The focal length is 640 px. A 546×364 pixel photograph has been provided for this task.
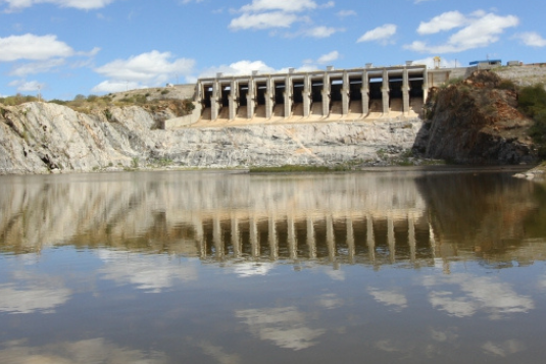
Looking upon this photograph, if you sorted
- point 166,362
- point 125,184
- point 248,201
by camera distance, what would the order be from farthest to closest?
point 125,184, point 248,201, point 166,362

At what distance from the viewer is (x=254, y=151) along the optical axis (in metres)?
64.0

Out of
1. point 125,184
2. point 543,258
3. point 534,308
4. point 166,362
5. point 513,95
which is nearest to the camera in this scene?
point 166,362

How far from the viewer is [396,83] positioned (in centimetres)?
7200

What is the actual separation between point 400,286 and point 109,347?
146 inches

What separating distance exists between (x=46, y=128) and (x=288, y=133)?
23.7m

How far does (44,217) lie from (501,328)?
14.5 m

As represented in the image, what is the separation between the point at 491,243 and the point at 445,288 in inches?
149

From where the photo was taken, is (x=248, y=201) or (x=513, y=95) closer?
(x=248, y=201)

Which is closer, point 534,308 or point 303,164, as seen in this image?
point 534,308

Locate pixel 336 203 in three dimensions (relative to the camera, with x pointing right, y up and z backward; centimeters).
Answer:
(195, -62, -2016)

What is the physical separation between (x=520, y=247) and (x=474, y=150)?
1696 inches

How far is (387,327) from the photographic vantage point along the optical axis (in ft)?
20.4

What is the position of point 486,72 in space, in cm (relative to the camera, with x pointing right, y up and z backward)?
(1917, 992, -5741)

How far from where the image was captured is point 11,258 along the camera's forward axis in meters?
11.0

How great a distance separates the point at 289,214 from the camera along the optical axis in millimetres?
17213

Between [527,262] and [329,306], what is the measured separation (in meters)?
3.77

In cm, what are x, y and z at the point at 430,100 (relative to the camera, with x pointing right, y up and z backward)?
(1635, 862, -6662)

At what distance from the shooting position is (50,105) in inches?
2343

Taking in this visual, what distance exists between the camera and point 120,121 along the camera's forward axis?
67.4 meters

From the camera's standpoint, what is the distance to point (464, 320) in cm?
638

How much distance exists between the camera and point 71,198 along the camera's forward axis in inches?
1001

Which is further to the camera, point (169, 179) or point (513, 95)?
point (513, 95)
